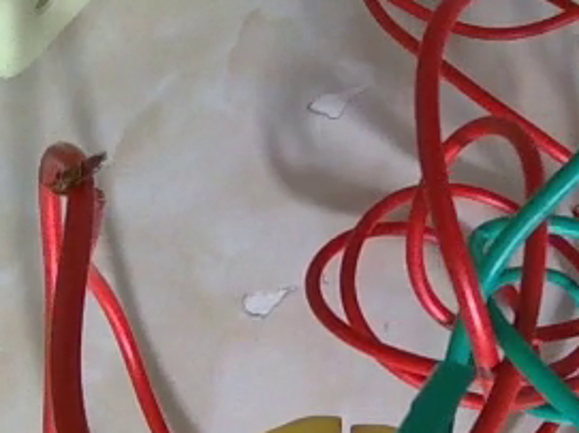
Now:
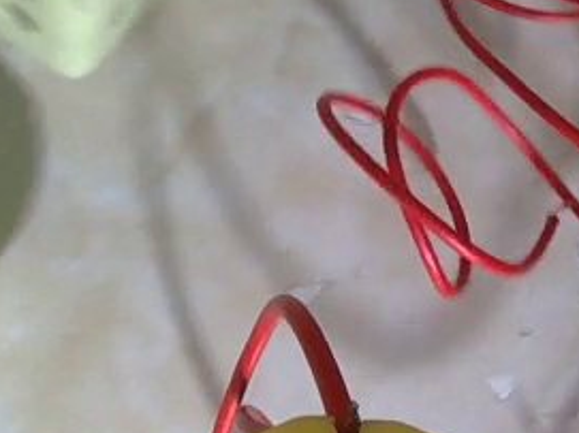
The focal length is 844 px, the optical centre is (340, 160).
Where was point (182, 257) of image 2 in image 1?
[124, 265]
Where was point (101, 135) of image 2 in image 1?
[36, 138]
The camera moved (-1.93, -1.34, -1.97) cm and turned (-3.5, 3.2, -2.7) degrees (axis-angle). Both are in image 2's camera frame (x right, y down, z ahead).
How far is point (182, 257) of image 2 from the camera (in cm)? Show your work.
In image 1: (124, 265)
Lens distortion: small
Corrected for the turn = (124, 265) rotated by (3.5, -3.2, 2.7) degrees = (71, 203)
Disparity in x = 71 - 182 = -111 px
Pixels from centre = 71 - 340 = -269 px
Depth = (focal length × move right - pixels from centre × move ahead) / disparity = (844 × (-1.93) - (-269) × (-1.97)) / (-111) = (-1628.92 - 529.93) / (-111) = -2158.85 / (-111) = 19.4 cm
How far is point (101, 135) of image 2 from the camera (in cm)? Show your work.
In image 1: (36, 138)
Lens distortion: small
Corrected for the turn = (36, 138) rotated by (3.5, -3.2, 2.7) degrees = (-17, 69)
Disparity in x = -17 - 101 = -118 px
Pixels from centre = -17 - 340 = -357 px
Depth = (focal length × move right - pixels from centre × move ahead) / disparity = (844 × (-1.93) - (-357) × (-1.97)) / (-118) = (-1628.92 - 703.29) / (-118) = -2332.21 / (-118) = 19.8 cm
